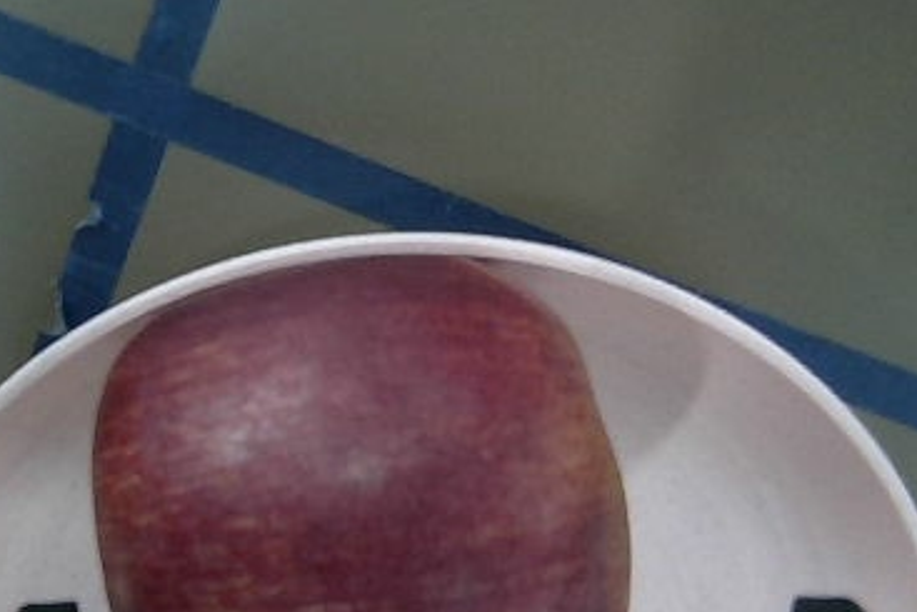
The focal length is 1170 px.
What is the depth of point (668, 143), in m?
0.198
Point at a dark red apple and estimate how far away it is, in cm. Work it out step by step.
Pixel: (363, 510)
Edges: (104, 560), (616, 470)
Apparent size = √((616 - 104)² + (560 - 470)²) = 520 px
Actual size ≈ 6.5 cm
Distance = focal length · actual size / apparent size = 1170 · 6.5 / 520 = 14.6 cm
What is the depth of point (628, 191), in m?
0.201
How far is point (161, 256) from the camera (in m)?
0.204
